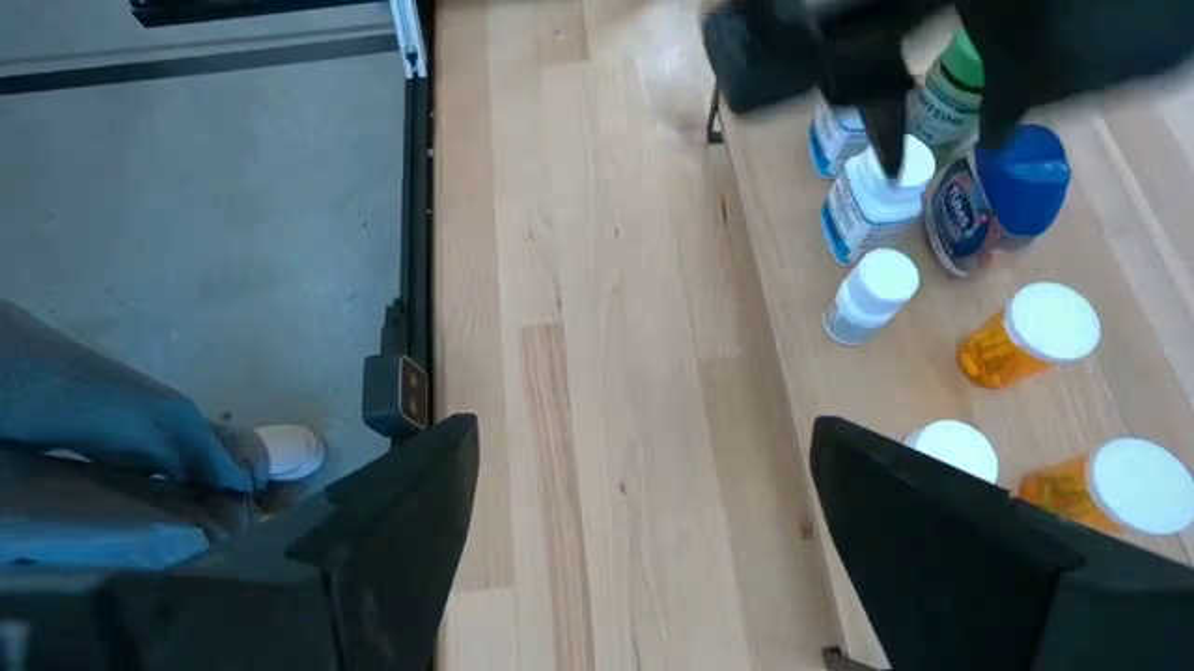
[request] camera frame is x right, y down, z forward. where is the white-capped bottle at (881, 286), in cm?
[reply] [16.0, -2.7, 33.4]
